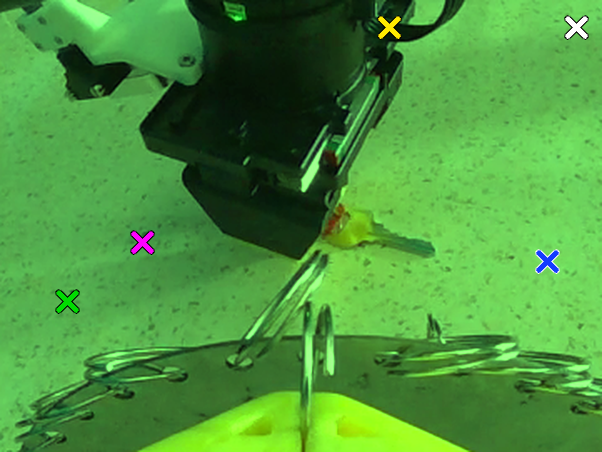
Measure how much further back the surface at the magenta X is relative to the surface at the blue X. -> 52 mm
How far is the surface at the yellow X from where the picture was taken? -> 230 mm
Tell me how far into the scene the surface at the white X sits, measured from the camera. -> 381 mm
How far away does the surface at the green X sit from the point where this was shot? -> 303 mm
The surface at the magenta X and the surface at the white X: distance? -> 280 mm
